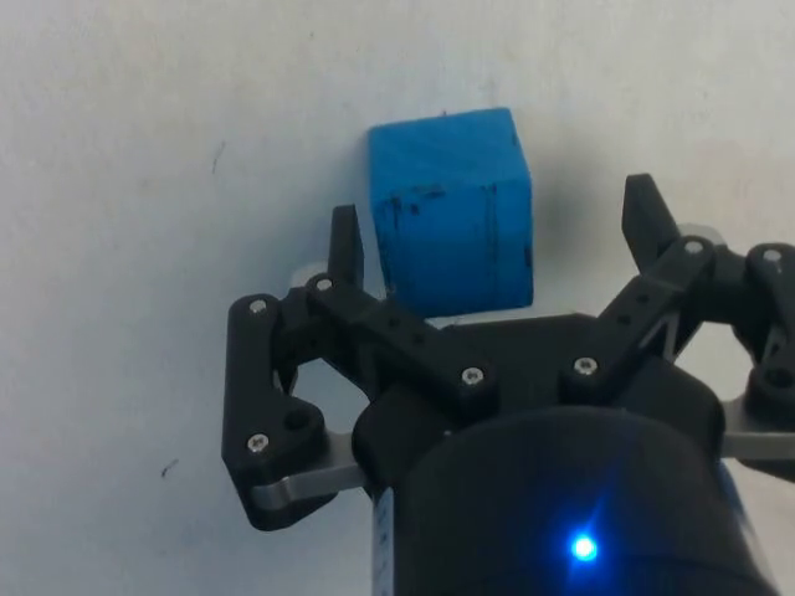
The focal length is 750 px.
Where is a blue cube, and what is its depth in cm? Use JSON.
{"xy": [450, 209], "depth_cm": 22.8}
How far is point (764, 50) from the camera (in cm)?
25.3
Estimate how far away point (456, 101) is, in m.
0.260
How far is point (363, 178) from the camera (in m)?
0.277
